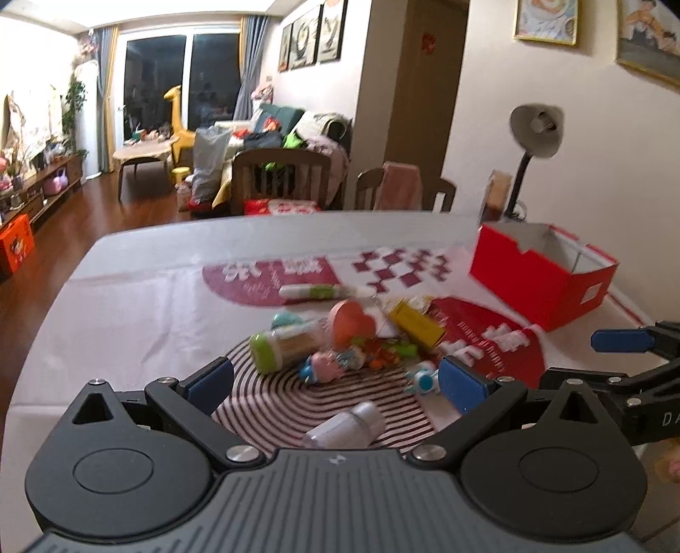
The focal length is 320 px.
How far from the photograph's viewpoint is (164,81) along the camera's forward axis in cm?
335.6

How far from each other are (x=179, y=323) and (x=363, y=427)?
0.881ft

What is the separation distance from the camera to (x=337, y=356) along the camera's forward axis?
0.337 metres

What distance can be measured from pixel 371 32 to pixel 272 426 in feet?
7.751

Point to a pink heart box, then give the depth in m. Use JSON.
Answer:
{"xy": [351, 323], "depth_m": 0.355}

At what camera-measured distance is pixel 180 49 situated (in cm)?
318.0

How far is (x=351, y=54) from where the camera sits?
6.253 feet

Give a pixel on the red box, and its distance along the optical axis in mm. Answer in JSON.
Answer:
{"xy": [543, 277], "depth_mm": 420}

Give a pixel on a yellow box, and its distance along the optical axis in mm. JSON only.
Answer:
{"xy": [415, 324], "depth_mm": 380}

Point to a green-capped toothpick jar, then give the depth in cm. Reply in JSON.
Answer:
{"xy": [283, 346], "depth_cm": 32.2}

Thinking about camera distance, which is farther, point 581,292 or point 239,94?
point 239,94

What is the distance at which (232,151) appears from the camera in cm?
233.0

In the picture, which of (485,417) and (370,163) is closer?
(485,417)

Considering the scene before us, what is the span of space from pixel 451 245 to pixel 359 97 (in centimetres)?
175.8

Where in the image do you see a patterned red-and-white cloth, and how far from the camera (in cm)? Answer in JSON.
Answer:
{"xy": [140, 306], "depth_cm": 39.2}

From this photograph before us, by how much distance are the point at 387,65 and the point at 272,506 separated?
246.1cm

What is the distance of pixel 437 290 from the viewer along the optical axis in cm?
50.1

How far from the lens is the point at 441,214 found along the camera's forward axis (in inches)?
34.13

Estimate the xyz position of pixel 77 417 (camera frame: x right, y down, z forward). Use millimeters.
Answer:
(-74, 38, 62)

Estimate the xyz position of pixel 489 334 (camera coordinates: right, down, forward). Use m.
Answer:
(0.223, 0.072, 0.422)

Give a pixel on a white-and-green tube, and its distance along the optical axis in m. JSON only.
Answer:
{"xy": [315, 292], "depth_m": 0.450}

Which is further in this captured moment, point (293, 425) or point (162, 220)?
point (162, 220)

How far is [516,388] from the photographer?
0.276ft
